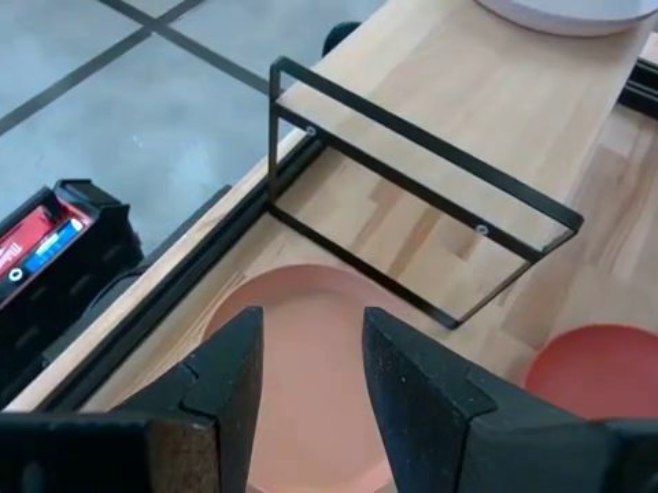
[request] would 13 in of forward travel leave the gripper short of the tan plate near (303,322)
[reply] No
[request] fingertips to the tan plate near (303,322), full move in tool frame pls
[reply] 0.4 in to the right / 5.3 in down / 9.6 in forward
